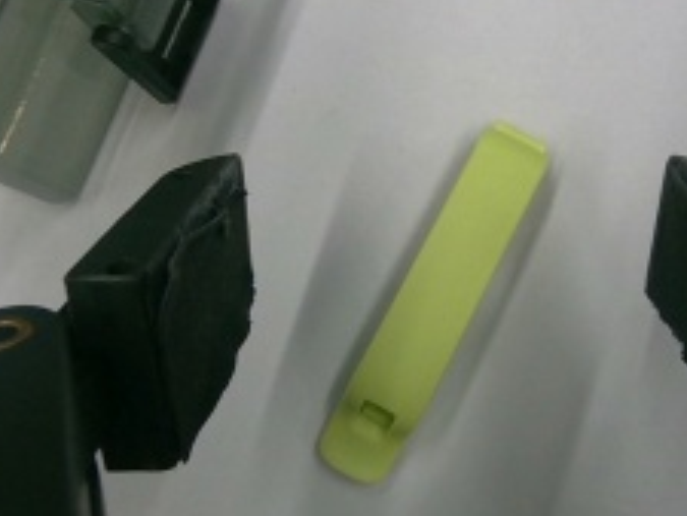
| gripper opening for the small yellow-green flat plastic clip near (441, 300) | 0.5 in. |
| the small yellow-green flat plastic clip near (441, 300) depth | 4.5 in. |
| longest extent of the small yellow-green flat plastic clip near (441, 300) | 2.6 in. |
